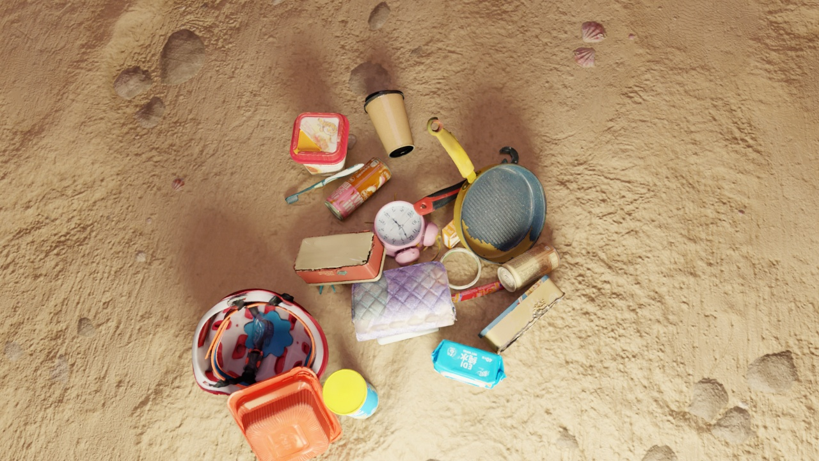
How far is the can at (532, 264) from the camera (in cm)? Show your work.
Edge pixels: (499, 282), (557, 251)
Physical span across the view ≈ 12.7 cm
Apparent span = √((557 - 499)² + (282 - 251)²) = 66 px
Focal length ≈ 590 px
Depth = focal length · physical span / apparent span = 590 · 12.7 / 66 = 113.5 cm
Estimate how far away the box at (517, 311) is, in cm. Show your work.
Edge pixels: (489, 343), (555, 284)
Physical span across the view ≈ 16.7 cm
Apparent span = √((555 - 489)² + (343 - 284)²) = 89 px
Depth = focal length · physical span / apparent span = 590 · 16.7 / 89 = 110.7 cm
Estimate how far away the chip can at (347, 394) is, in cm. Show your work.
Edge pixels: (322, 394), (378, 394)
Physical span across the view ≈ 9.7 cm
Apparent span = 378 - 322 = 56 px
Depth = focal length · physical span / apparent span = 590 · 9.7 / 56 = 102.2 cm
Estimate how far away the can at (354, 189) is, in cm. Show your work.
Edge pixels: (331, 212), (385, 164)
Physical span across the view ≈ 15.2 cm
Apparent span = √((385 - 331)² + (212 - 164)²) = 72 px
Depth = focal length · physical span / apparent span = 590 · 15.2 / 72 = 124.6 cm
